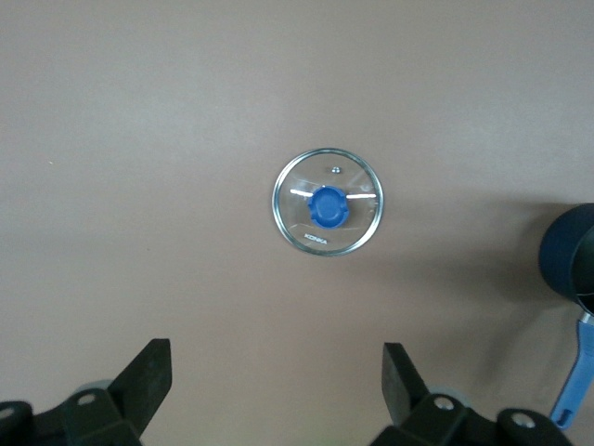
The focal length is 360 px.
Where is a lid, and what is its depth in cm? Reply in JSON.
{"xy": [327, 197], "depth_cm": 51.7}
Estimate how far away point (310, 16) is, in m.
0.525
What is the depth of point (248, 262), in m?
0.593
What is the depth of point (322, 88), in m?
0.542
